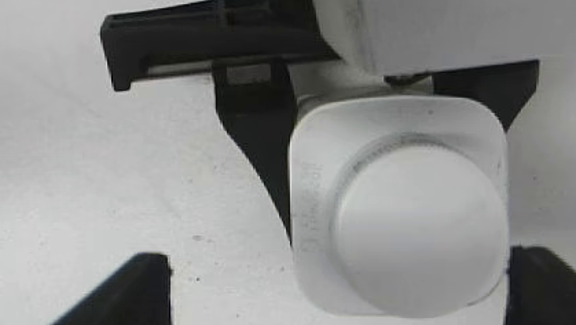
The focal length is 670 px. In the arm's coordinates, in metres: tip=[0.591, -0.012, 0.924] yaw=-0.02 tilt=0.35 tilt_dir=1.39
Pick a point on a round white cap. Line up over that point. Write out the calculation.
Round white cap: at (418, 227)
Where the gripper would land: (331, 260)
Gap right in the image ≈ 0.020 m
Gap up in the image ≈ 0.007 m
Image right, in the arm's axes = (cos(yaw), sin(yaw)) = (cos(-0.02), sin(-0.02)) = (1.000, -0.020)
Image up, in the arm's axes = (-sin(yaw), cos(yaw)) = (0.020, 1.000)
Move = gap right × image right + gap up × image up = 0.020 × (1.000, -0.020) + 0.007 × (0.020, 1.000) = (0.020, 0.007) m
New position = tip + move = (0.591, -0.012) + (0.020, 0.007) = (0.611, -0.005) m
Distance to move = √(0.020² + 0.007²) = 0.021 m
Lined up before moving (within 0.02 m)? 0.021 ≥ 0.02, so no
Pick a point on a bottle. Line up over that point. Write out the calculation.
Bottle: at (314, 200)
Where the gripper would land: (331, 260)
Gap right in the image ≈ -0.003 m
Gap up in the image ≈ 0.010 m
Image right, in the arm's axes = (cos(yaw), sin(yaw)) = (cos(-0.02), sin(-0.02)) = (1.000, -0.020)
Image up, in the arm's axes = (-sin(yaw), cos(yaw)) = (0.020, 1.000)
Move = gap right × image right + gap up × image up = -0.003 × (1.000, -0.020) + 0.010 × (0.020, 1.000) = (-0.003, 0.010) m
New position = tip + move = (0.591, -0.012) + (-0.003, 0.010) = (0.588, -0.002) m
Distance to move = √((-0.003)² + 0.010²) = 0.010 m
Lined up before moving (within 0.02 m)? 0.010 < 0.02, so yes
